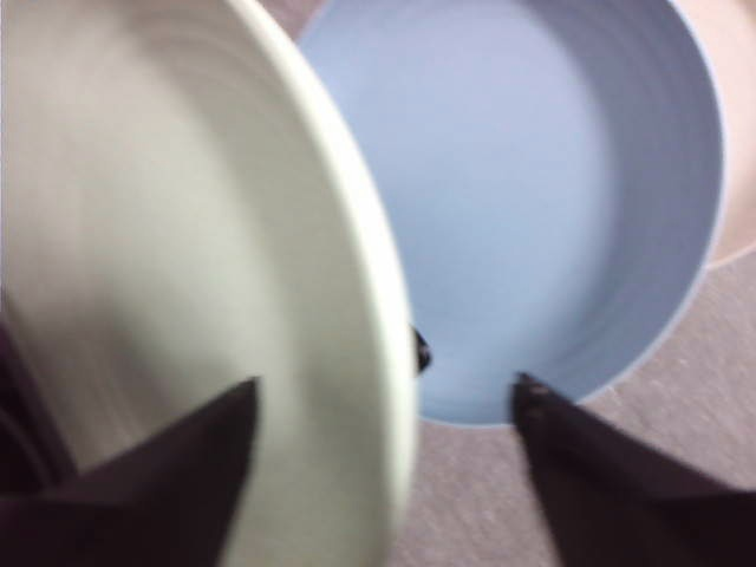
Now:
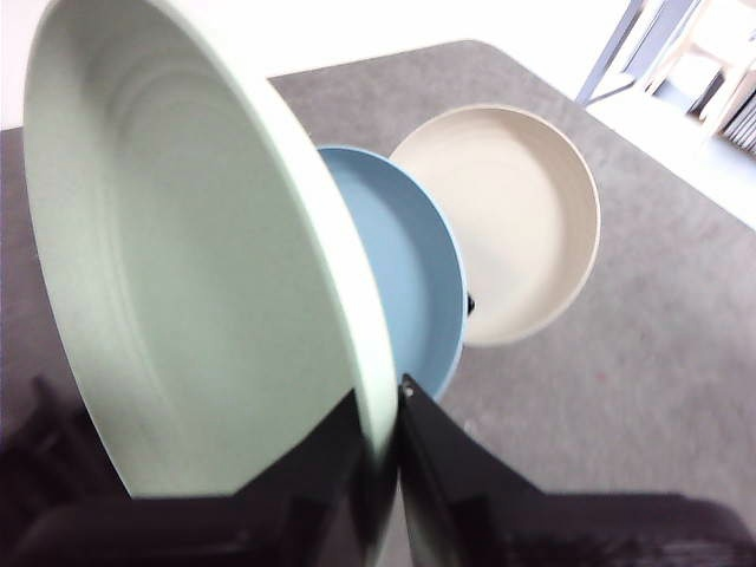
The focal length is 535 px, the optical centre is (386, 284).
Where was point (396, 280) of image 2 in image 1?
[567, 162]
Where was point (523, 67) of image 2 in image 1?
out of view
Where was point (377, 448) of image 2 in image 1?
on the gripper
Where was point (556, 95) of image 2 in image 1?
out of view
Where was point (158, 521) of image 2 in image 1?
on the gripper
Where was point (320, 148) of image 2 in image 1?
out of view
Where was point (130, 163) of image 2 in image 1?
out of view
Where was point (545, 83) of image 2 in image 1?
out of view
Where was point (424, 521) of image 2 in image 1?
on the gripper
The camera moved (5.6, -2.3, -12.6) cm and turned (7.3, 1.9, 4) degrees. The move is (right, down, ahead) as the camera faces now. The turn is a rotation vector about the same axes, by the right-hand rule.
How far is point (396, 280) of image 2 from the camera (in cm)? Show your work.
Same point in image 1: (567, 162)
Lens distortion: small
Corrected for the turn = (567, 162) rotated by (-7.3, -1.9, -4) degrees = (537, 222)
Shift in x = 537 - 396 = 141 px
Pixels from centre = 537 - 386 = 151 px
Depth = (focal length * move right - pixels from centre * move ahead) / shift = (535 * 5.6 - 151 * (-12.6)) / 141 = (2996 - (-1902.6)) / 141 = 4898.6 / 141 = 34.7 cm
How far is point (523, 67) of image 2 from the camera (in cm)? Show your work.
Same point in image 1: out of view, so can't triangulate
Depth ≈ 92.0 cm
